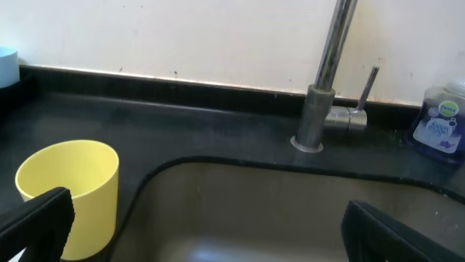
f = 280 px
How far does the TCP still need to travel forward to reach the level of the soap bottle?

It's 10.2 inches.

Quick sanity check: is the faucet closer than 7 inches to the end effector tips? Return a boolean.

false

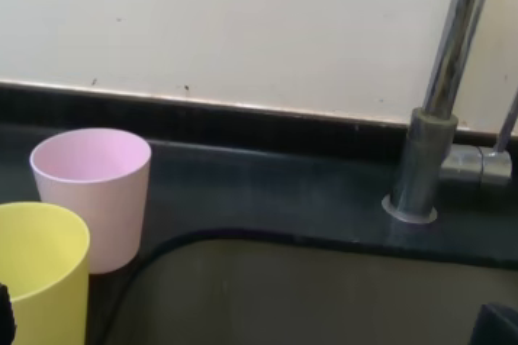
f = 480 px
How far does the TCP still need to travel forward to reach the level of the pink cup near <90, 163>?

It's 8.7 inches.

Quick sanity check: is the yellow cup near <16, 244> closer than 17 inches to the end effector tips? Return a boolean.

true

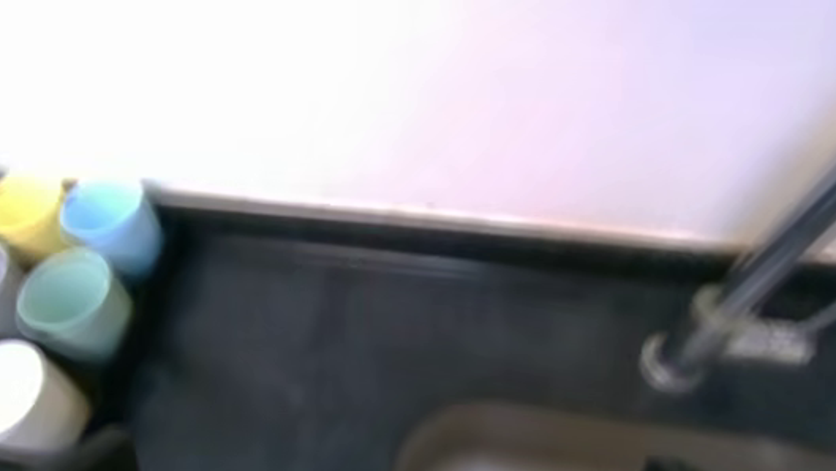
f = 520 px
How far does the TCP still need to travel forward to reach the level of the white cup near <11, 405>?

It's 8.2 inches.

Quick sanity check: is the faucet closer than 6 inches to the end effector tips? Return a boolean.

false

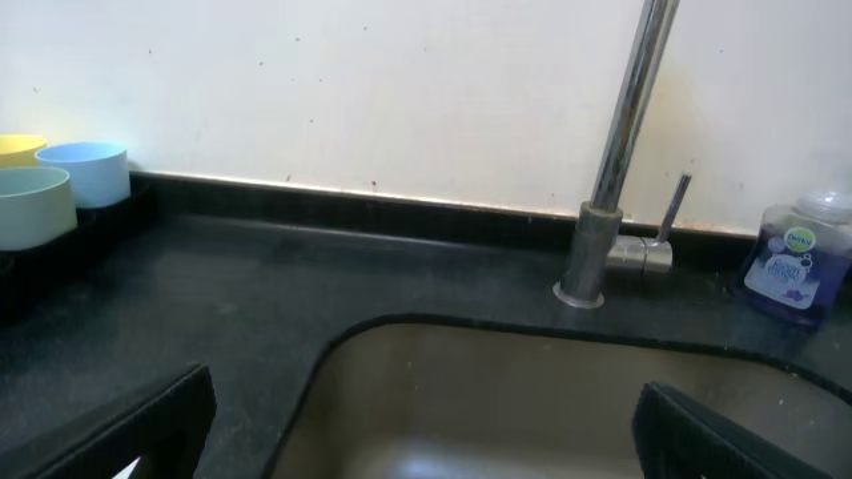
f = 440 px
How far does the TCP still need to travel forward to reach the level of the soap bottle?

It's 10.2 inches.

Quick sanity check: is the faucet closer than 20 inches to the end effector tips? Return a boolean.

true

